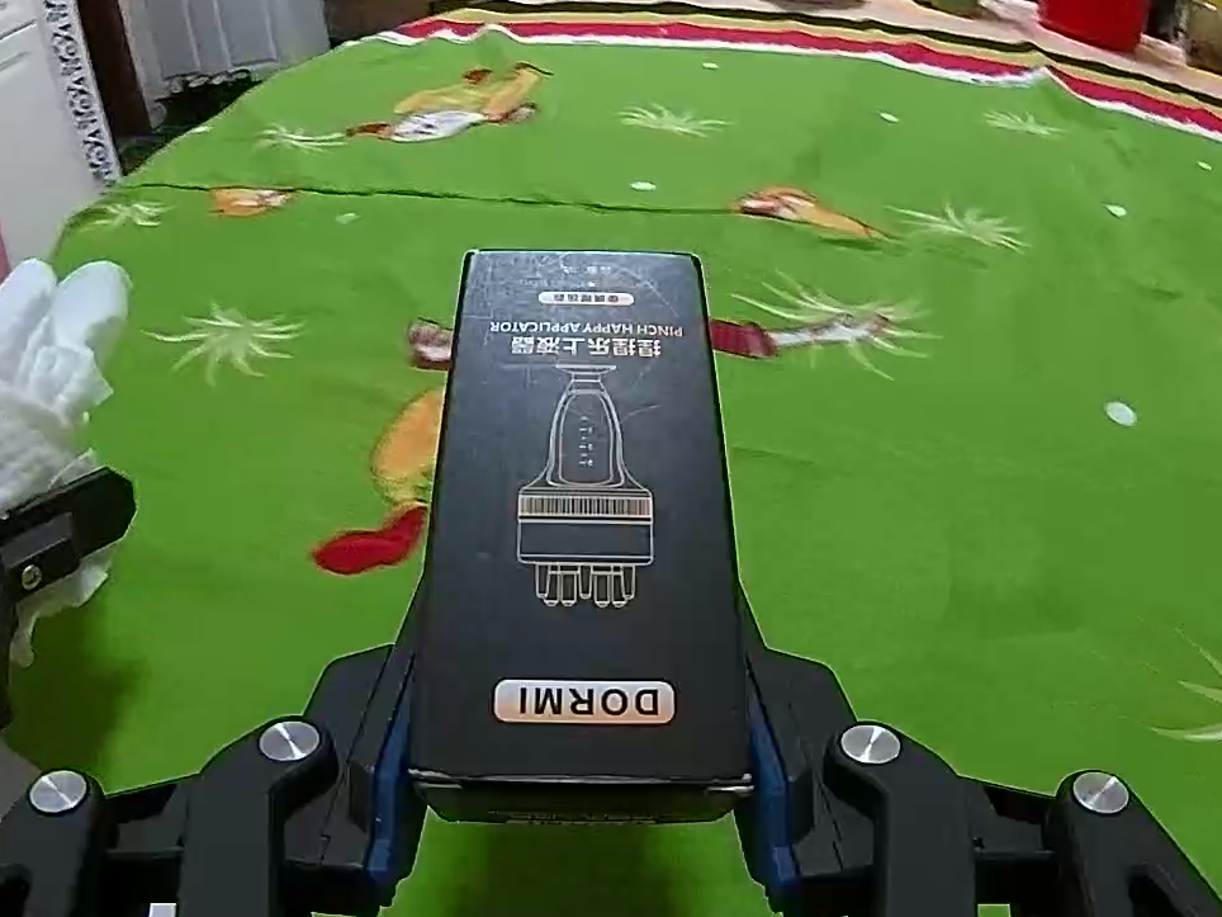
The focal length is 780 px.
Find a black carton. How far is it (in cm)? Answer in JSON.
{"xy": [579, 667], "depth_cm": 8.4}
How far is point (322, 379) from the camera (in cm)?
26.6
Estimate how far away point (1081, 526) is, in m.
0.19
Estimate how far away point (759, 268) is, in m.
0.30
